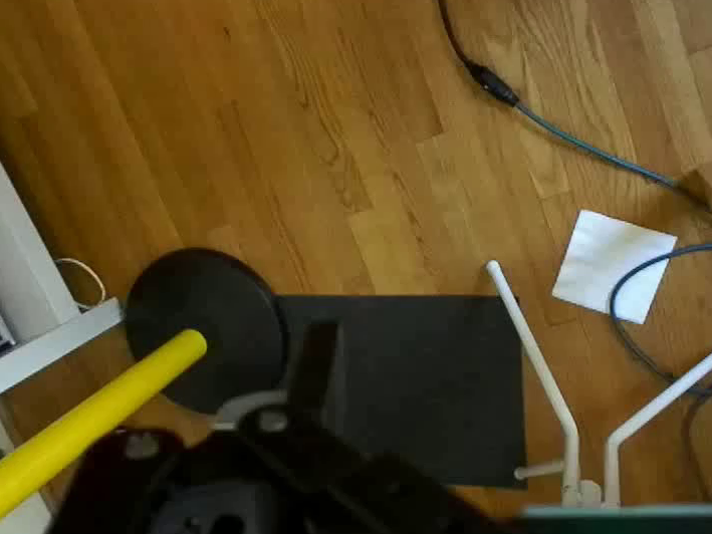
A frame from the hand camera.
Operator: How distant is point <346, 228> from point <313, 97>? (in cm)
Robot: 25.2
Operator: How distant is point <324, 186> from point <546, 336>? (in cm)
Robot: 50.9
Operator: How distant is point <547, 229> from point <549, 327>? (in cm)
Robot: 19.3
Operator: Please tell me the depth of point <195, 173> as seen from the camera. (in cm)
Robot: 148.0
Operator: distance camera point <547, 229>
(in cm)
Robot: 130.9
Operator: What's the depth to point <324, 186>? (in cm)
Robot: 140.7
